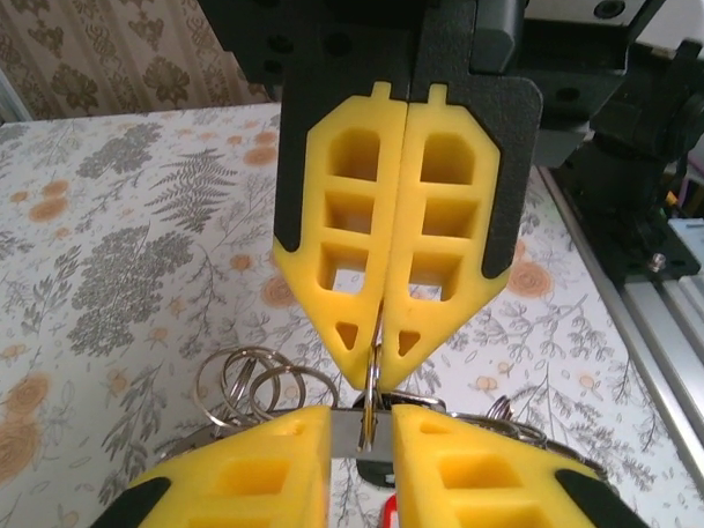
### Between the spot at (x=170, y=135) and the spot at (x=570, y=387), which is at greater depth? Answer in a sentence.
Of the pair the spot at (x=170, y=135) and the spot at (x=570, y=387), the one farther out is the spot at (x=170, y=135).

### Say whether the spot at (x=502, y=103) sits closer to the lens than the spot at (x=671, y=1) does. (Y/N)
Y

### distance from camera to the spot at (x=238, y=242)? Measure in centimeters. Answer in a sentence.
The camera sees the spot at (x=238, y=242) at a depth of 43.0 centimeters.

